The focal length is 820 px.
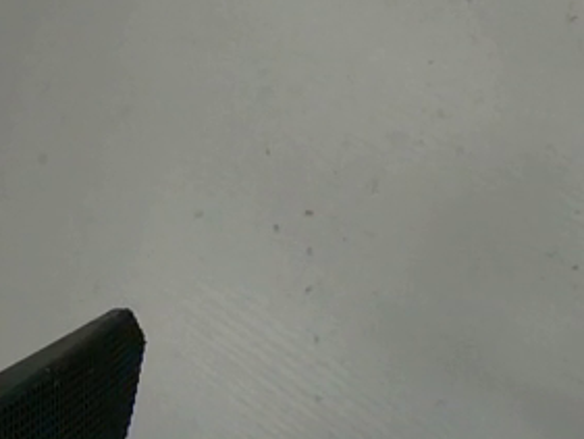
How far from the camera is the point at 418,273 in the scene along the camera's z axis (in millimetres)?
325

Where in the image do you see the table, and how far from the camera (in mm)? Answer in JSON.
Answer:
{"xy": [539, 13], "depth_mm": 323}

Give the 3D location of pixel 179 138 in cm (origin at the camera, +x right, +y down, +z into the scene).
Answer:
(-4.9, -3.6, 37.2)

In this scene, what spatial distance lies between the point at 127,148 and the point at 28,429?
279 millimetres

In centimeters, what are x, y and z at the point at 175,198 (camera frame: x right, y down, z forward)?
(-5.0, -0.9, 36.8)

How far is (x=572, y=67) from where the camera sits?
316 mm

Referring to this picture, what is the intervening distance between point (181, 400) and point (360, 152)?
0.128 meters

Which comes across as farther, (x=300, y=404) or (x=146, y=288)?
(x=146, y=288)

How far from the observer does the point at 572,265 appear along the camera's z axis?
0.305 meters

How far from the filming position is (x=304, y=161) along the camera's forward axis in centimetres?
35.0

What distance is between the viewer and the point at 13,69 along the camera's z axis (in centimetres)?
40.9

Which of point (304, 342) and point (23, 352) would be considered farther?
point (23, 352)

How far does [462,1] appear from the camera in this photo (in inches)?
13.21

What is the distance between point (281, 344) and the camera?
34.1 centimetres

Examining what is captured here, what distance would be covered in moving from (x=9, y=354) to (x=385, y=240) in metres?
0.181

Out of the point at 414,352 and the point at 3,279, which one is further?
the point at 3,279

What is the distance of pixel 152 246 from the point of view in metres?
0.368

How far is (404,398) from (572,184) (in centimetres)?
10.7
